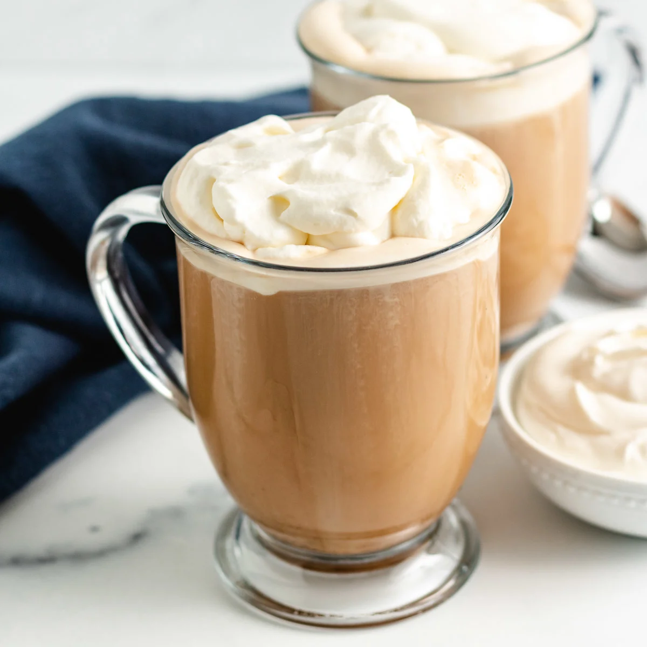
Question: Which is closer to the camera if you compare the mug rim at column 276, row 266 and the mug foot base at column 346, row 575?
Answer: The mug rim

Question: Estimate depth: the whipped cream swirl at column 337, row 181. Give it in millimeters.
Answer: 399 mm

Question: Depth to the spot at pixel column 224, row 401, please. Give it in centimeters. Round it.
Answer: 42 cm

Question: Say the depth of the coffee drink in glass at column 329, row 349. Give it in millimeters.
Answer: 395 mm

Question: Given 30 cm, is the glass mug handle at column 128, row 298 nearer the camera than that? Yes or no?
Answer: No

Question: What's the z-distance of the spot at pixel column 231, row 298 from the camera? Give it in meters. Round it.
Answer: 0.40 m

